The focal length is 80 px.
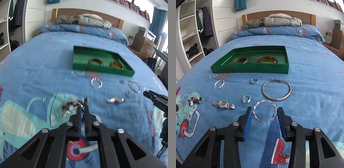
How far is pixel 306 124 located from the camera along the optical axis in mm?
116

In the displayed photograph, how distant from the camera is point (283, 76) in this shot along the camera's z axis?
225 mm

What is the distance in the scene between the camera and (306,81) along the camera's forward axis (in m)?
0.200

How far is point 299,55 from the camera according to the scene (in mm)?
349

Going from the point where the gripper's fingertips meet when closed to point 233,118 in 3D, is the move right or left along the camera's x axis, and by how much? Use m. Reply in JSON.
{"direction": "left", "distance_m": 0.066}

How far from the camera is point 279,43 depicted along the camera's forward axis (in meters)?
0.551

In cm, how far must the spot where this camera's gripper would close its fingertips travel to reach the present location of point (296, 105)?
7.1

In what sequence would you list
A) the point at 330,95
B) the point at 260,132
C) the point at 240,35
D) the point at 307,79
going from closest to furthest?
1. the point at 260,132
2. the point at 330,95
3. the point at 307,79
4. the point at 240,35

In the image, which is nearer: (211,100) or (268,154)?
(268,154)

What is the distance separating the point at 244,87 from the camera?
20.8 centimetres

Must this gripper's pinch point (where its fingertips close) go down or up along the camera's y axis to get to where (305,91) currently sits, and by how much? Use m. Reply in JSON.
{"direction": "up", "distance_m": 0.025}

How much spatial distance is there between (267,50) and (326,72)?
12.30 inches

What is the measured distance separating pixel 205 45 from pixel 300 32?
1.763 meters

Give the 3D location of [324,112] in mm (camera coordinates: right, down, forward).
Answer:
(137, 61, 122)

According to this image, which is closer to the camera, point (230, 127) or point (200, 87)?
point (230, 127)

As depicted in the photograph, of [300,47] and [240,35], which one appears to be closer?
[300,47]

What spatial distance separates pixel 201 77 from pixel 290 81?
1.233 feet

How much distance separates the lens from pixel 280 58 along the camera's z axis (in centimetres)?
32.1

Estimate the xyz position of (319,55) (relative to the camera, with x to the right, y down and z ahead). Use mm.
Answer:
(363, -188, 372)

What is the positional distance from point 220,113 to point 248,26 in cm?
135.4

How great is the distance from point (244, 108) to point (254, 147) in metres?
0.085

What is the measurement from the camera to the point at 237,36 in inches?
45.89

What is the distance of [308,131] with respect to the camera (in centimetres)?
6.0

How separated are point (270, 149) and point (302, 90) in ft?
0.500

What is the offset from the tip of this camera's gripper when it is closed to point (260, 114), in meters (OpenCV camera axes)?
(-0.009, 0.015, 0.020)

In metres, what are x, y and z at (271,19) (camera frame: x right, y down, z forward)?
(0.152, -0.981, 0.915)

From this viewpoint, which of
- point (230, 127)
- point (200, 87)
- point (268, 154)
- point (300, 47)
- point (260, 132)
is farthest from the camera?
point (300, 47)
